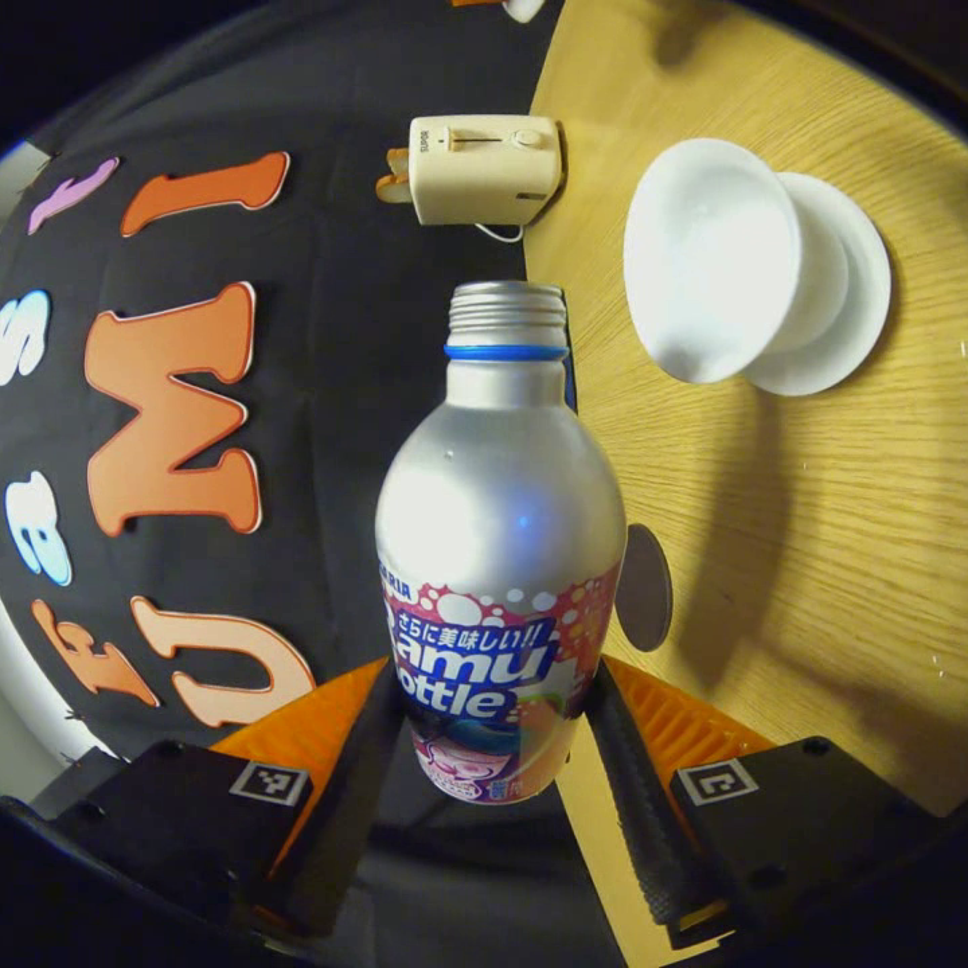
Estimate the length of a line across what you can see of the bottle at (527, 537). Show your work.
Real span ≈ 5.5 cm
Edges: (379, 556), (625, 526)
Span in pixels = √((625 - 379)² + (556 - 526)²) = 248 px
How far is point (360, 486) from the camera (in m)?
0.528
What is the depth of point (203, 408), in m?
0.467
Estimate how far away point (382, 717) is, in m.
0.105
